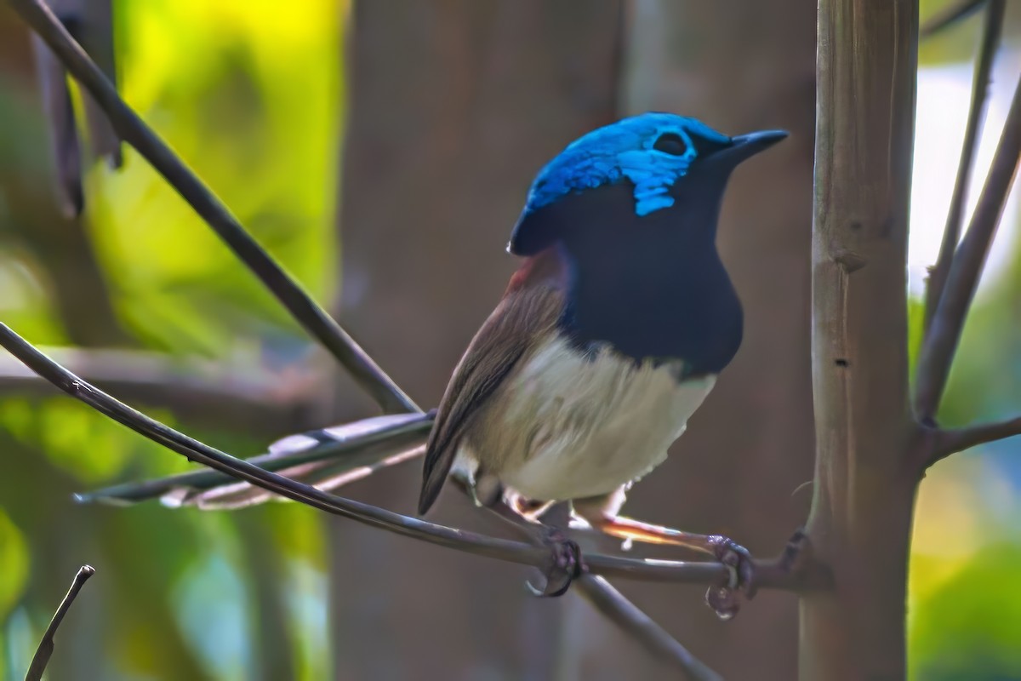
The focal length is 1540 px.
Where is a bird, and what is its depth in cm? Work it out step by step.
Position in the image: (567, 351)
Opposite edges: (82, 500), (782, 137)
Apparent span = √((782 − 82)² + (500 − 137)²) = 789 px
Actual span ≈ 10.8 cm
Depth = focal length × actual span / apparent span = 1540 × 10.8 / 789 = 21.1 cm
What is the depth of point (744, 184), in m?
0.279
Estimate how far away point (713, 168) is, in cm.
20.4
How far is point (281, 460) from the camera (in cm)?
22.5
